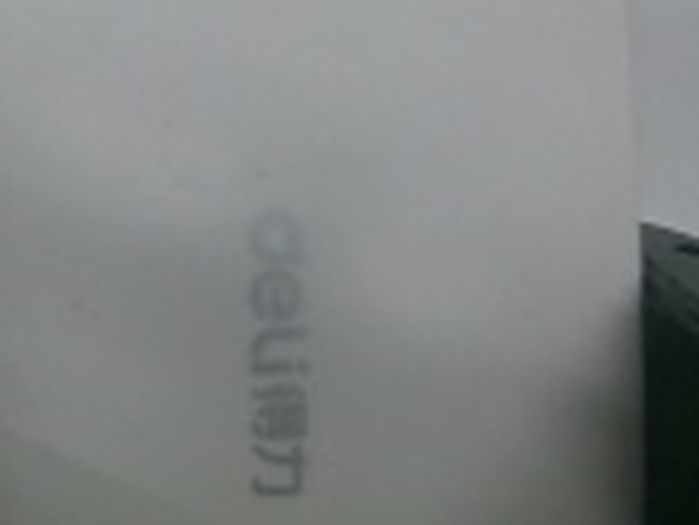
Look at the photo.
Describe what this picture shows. A blurry close-up of a pale grey surface with the brand name "deli得力" printed sideways on it, and a dark object at the right edge.
Please report the distance between the lens and the point at <275, 225>. Tell me briefly. Close to 0.088 m.
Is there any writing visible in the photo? Yes, there is.
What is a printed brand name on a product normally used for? Showing who made it.
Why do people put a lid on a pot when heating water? To keep heat in so it boils faster.
